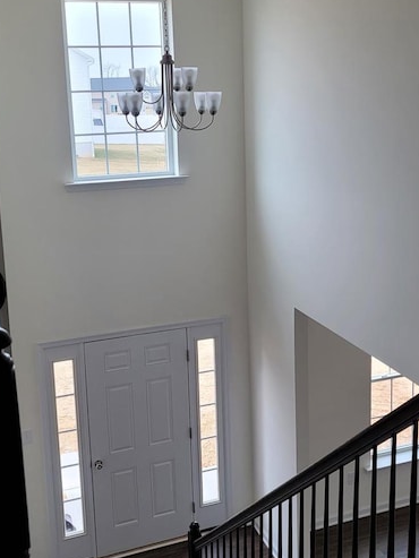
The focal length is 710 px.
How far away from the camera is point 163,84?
183 inches

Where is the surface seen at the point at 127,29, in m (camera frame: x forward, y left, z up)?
(6.01, 0.71, 2.14)

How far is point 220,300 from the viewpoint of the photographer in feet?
21.8

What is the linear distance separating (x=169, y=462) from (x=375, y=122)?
396 cm

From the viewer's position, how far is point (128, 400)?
6.65 metres

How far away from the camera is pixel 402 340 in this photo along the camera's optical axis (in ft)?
14.3

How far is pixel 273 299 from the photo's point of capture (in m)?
6.19

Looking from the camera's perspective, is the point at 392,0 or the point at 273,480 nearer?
the point at 392,0

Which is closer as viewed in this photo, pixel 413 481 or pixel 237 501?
pixel 413 481

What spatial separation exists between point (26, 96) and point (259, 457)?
12.9 feet

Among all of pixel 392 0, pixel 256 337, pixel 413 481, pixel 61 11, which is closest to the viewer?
pixel 413 481

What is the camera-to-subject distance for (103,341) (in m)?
6.39

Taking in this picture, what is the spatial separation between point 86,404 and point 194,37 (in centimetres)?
338

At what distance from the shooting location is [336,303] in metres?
5.10

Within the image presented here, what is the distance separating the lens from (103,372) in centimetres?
646

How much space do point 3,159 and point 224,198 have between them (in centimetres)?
196

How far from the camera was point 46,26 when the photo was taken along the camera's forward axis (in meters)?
5.64

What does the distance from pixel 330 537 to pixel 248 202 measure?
3216mm

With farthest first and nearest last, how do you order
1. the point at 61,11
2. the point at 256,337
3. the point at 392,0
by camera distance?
the point at 256,337 → the point at 61,11 → the point at 392,0

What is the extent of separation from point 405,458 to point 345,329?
252 cm

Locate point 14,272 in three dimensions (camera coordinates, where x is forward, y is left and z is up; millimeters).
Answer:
(5988, 1631, 61)

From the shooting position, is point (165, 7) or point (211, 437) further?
point (211, 437)

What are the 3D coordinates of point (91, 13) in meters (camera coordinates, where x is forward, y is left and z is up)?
(5.86, 0.99, 2.23)
